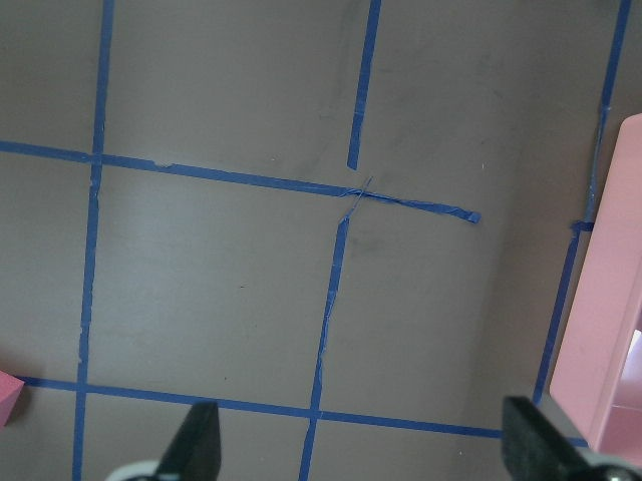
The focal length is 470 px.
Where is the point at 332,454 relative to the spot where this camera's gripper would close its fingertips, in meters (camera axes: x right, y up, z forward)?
(-0.001, -0.171, 0.341)

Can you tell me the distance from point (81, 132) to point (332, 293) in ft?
0.935

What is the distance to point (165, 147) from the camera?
1.453 ft

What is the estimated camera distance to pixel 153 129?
0.440 metres

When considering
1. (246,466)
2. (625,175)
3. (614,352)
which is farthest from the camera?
(246,466)

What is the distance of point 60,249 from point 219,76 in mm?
228

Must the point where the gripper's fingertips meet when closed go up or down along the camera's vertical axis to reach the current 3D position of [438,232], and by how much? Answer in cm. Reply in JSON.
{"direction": "up", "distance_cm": 6.7}

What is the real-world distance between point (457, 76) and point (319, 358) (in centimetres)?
31.0

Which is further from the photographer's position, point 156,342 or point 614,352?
point 156,342

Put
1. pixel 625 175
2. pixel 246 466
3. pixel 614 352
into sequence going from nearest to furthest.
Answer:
pixel 614 352, pixel 625 175, pixel 246 466

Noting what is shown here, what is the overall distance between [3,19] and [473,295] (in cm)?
51.6

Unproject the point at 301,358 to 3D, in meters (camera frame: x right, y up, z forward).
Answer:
(-0.021, -0.120, 0.482)

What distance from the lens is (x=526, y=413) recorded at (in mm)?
132

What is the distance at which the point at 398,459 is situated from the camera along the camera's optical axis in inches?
19.88

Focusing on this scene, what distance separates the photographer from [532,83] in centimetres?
44.3

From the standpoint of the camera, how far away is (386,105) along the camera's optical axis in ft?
1.453

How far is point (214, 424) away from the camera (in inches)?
5.45

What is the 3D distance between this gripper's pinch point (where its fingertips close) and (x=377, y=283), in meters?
0.314

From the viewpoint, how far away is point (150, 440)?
1.617 feet

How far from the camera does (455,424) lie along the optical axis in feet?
1.641

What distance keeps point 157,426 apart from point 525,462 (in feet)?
1.474

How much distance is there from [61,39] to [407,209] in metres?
0.359

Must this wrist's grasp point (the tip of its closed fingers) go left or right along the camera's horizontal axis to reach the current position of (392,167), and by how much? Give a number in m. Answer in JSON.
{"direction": "right", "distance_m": 0.056}

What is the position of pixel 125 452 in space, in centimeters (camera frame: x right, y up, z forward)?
(-20.9, -22.4, 49.4)

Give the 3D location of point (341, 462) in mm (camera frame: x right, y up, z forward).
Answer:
(21, -239, 504)
